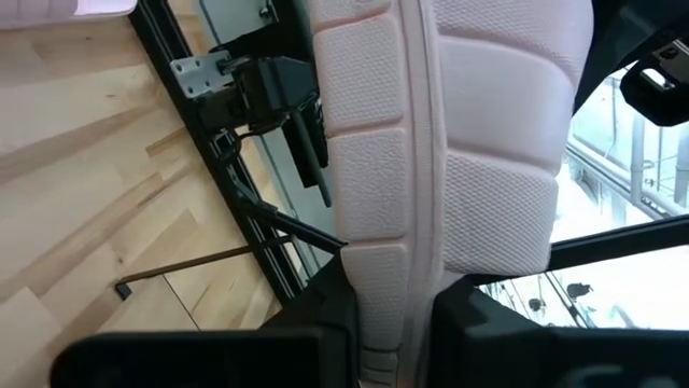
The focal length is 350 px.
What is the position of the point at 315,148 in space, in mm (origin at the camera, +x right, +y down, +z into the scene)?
(-73, -113, 809)

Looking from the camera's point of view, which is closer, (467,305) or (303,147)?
(467,305)

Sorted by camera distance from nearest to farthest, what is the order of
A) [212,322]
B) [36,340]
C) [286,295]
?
[36,340] → [212,322] → [286,295]

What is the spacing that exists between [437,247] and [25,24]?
0.37 metres

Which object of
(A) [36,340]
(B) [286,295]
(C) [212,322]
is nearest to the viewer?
(A) [36,340]

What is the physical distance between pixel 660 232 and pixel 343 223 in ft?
1.93

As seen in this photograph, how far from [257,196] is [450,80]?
21.19 inches

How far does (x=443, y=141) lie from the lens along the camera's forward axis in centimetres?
7.9

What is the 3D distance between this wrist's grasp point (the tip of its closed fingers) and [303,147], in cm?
71.3

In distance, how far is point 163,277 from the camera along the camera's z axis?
36.6 centimetres

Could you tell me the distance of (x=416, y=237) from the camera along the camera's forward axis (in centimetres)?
8.1

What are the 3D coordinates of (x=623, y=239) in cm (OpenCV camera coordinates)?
(39.2, 6.0, 48.8)

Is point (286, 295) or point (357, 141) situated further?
point (286, 295)

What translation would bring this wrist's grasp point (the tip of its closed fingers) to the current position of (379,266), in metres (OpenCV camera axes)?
(-0.003, -0.003, -0.028)

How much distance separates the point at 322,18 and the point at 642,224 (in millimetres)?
599

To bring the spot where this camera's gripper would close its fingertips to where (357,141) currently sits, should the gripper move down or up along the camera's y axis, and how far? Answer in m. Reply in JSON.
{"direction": "up", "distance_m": 0.032}

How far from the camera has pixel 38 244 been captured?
26.0 centimetres

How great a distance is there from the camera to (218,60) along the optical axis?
55.1 cm

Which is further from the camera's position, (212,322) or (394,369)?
(212,322)

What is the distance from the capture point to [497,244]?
3.20 inches

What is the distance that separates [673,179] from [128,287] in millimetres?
3232

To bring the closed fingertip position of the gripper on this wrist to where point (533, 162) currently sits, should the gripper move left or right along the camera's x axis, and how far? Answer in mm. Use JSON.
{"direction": "right", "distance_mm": 33}

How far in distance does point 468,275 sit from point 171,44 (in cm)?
51.2

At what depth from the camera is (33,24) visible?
280 mm

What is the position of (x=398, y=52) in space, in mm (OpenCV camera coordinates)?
(12, -32, 78)

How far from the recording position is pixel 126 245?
33.5 centimetres

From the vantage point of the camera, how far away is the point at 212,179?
50.3 centimetres
